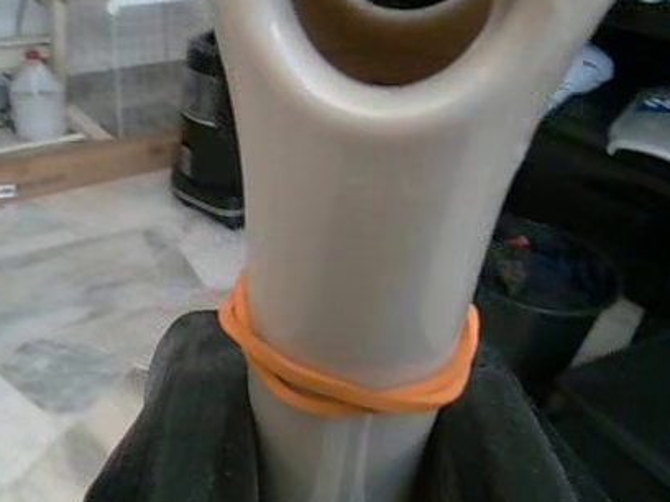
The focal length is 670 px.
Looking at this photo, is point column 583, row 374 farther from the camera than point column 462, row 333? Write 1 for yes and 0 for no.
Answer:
1
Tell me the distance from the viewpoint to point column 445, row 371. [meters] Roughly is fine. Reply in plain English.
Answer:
The distance between the lens and point column 445, row 371 is 0.07 m.
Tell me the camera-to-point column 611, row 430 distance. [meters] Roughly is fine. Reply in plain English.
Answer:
Point column 611, row 430 sits 0.88 m from the camera.
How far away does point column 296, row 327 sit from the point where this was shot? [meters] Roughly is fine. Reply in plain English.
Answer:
Point column 296, row 327 appears at a camera distance of 0.06 m.
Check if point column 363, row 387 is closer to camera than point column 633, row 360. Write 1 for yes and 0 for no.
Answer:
1
